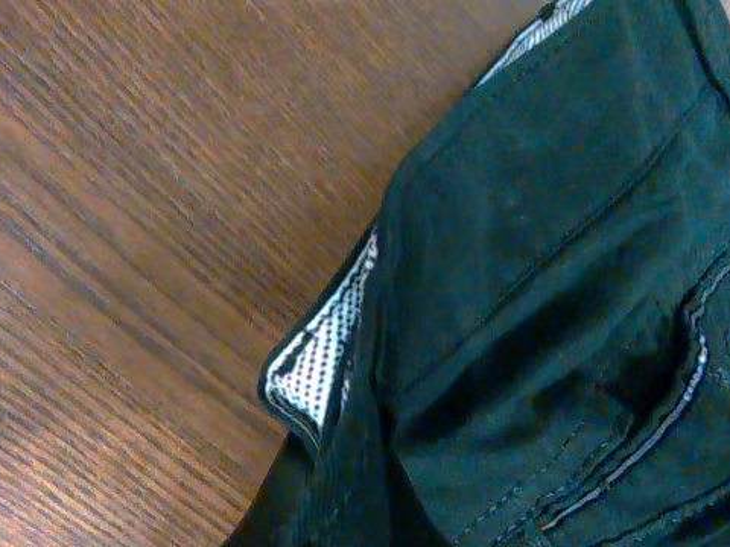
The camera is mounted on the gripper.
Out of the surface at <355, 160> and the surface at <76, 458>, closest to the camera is the surface at <76, 458>.
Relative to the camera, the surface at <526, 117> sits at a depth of 167 millimetres.
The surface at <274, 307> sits 125 millimetres from the camera.
